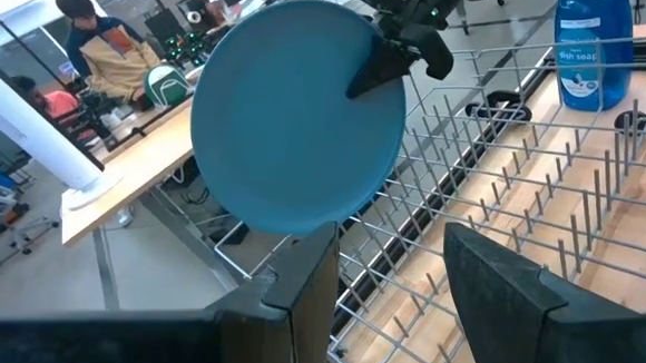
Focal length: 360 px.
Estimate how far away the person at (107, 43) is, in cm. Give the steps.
Physical size ≈ 51.3 cm
Edges: (83, 78), (123, 22)
Size in pixels = sqrt((123 - 83)^2 + (78 - 22)^2) = 69 px
Depth = focal length * physical size / size in pixels = 360 * 51.3 / 69 = 267.7 cm
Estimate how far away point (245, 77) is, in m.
0.373
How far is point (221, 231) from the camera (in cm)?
231.6
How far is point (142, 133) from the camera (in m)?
2.143
